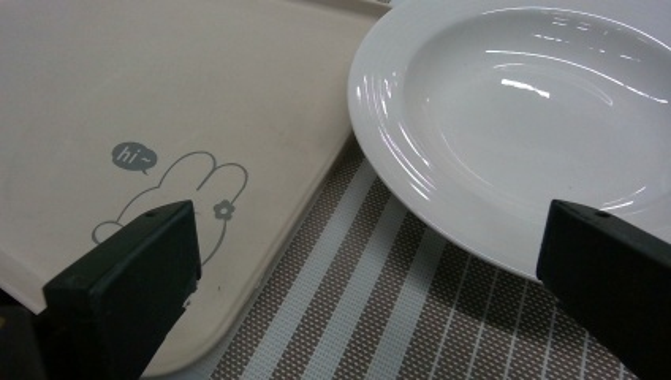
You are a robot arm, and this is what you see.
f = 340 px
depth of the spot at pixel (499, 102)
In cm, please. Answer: Approximately 20.3 cm.
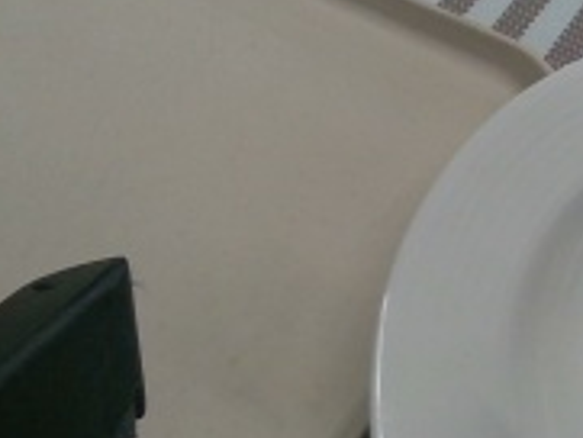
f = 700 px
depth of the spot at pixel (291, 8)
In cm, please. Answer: Approximately 25.7 cm.
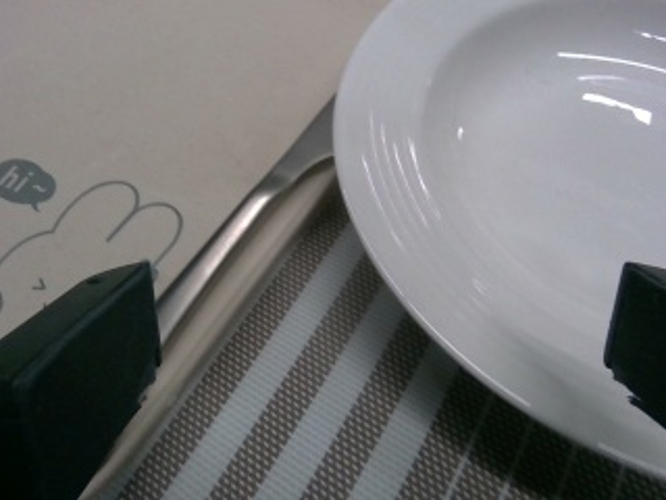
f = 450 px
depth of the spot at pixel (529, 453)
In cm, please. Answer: Approximately 12.9 cm.
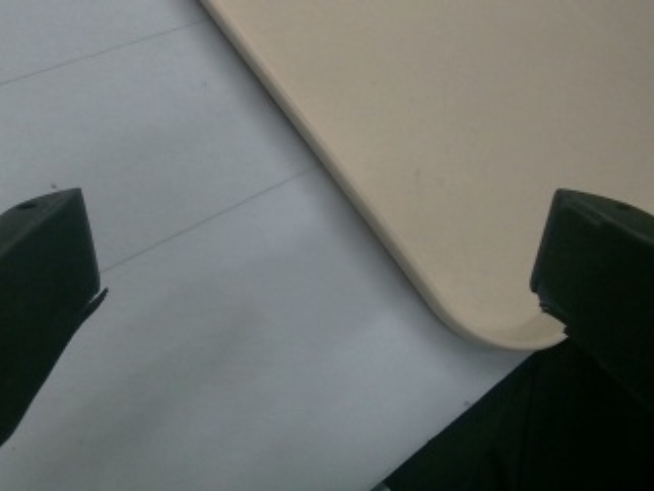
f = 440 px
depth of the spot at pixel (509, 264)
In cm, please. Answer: Approximately 17.9 cm.
